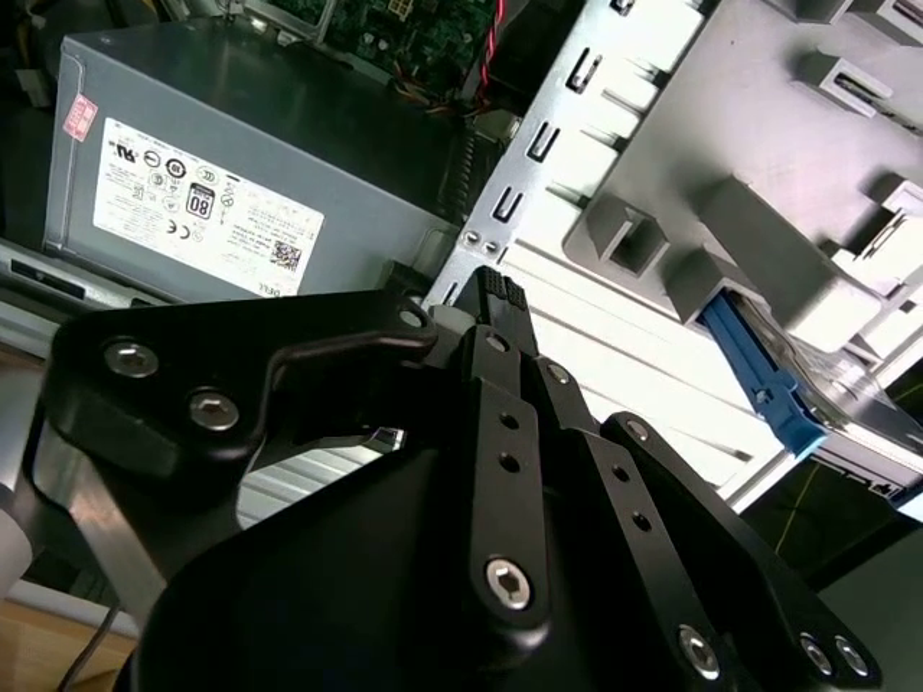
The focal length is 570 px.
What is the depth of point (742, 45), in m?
0.299
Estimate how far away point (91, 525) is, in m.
0.071
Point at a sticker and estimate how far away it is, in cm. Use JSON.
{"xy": [168, 201], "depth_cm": 20.3}
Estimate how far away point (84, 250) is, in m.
0.214
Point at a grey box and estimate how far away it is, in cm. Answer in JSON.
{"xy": [286, 118], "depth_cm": 20.7}
